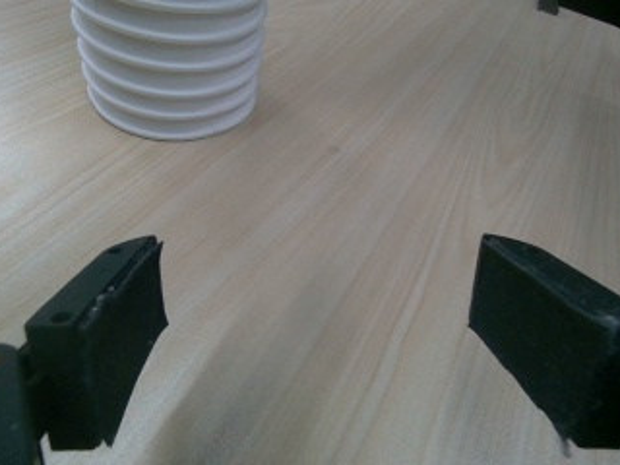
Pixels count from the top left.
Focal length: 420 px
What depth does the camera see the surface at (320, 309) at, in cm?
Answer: 15.3cm or so.
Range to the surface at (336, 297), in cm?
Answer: The surface at (336, 297) sits about 15.8cm away.
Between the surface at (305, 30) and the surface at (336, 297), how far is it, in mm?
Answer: 223mm or so.
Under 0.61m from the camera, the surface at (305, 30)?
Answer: Yep
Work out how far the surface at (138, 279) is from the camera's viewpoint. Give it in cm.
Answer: I'd say 7.9cm.
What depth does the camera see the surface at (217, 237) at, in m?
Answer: I'd say 0.163m.
